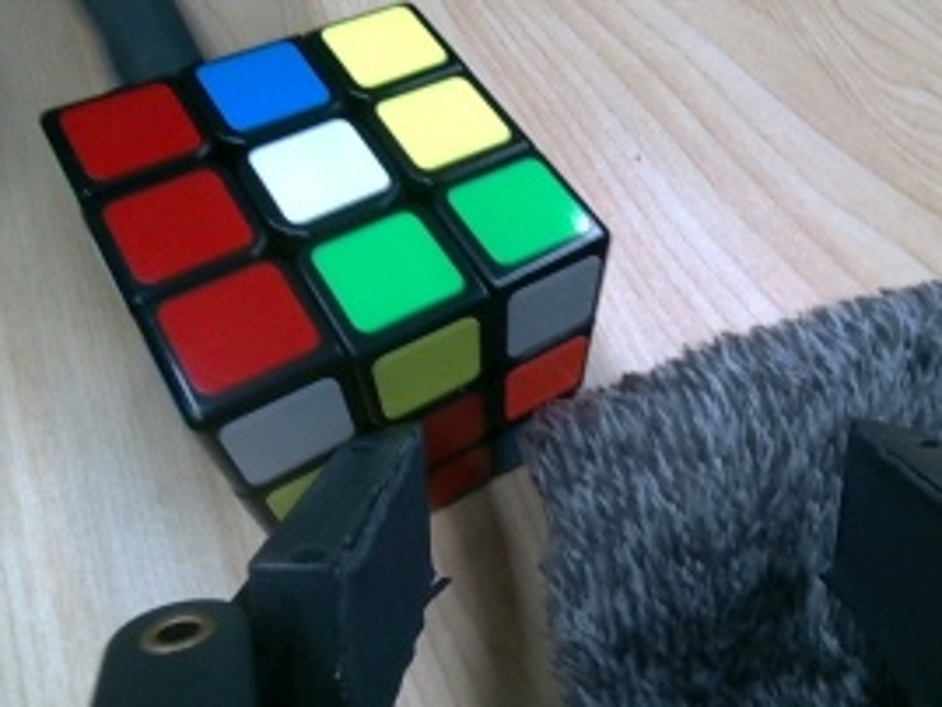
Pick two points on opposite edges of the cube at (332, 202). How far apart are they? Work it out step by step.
Actual size ≈ 7.5 cm
Edge pixels: (256, 48), (473, 483)
Apparent size = √((473 - 256)² + (483 - 48)²) = 486 px
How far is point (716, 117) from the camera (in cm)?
19.4
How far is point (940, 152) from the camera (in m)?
0.20
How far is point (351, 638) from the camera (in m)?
0.07
